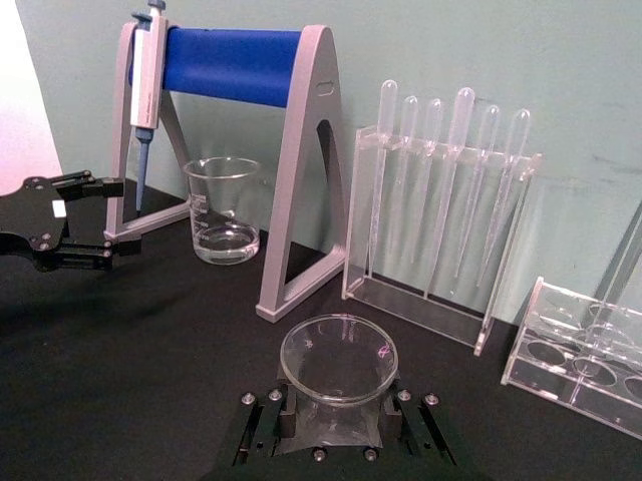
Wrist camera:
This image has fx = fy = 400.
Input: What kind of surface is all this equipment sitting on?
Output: A matte black tabletop.
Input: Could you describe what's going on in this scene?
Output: It looks like a small lab setup where a gripper is holding an empty clear glass container. Behind it are a gray and blue stand with a pipette, a beaker with some clear liquid, and clear racks, one of them holding a row of plastic droppers. Another black gripper reaches in from the left.
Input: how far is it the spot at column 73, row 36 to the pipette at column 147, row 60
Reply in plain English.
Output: A straight line from the spot at column 73, row 36 to the pipette at column 147, row 60 would be 0.43 m long.
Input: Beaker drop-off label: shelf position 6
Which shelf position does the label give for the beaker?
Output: The label gives shelf position 6.
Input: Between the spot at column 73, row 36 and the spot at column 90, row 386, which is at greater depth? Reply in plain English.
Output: Of the spot at column 73, row 36 and the spot at column 90, row 386, the more distant from the viewpoint is the spot at column 73, row 36.
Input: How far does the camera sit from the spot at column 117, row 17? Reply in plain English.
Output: From where the picture was taken, the spot at column 117, row 17 is about 0.63 m away.
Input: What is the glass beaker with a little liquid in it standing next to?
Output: It is standing next to the gray and blue stand, beneath its blue crossbar.
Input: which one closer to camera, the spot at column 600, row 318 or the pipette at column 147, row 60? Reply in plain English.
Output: For the spot at column 600, row 318 versus the pipette at column 147, row 60, closer to the camera is the spot at column 600, row 318.
